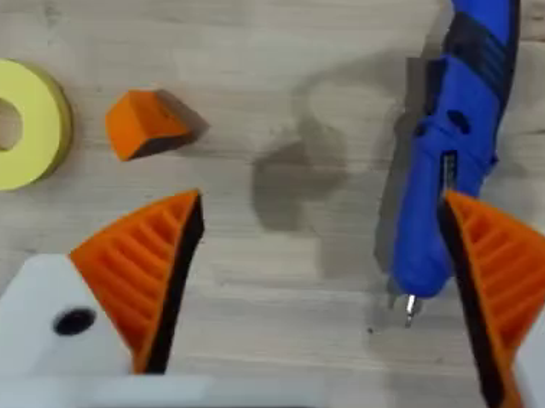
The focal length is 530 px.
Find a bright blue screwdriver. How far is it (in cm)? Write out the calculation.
Location: (457, 136)
Endpoints: (411, 141), (496, 158)
Size in the image = √((496 - 411)² + (158 - 141)²) = 87 px
Physical size ≈ 5.3 cm
Distance = focal length × physical size / size in the image = 530 × 5.3 / 87 = 32.3 cm
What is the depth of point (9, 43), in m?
0.362
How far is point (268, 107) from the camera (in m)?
0.363
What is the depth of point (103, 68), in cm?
36.3
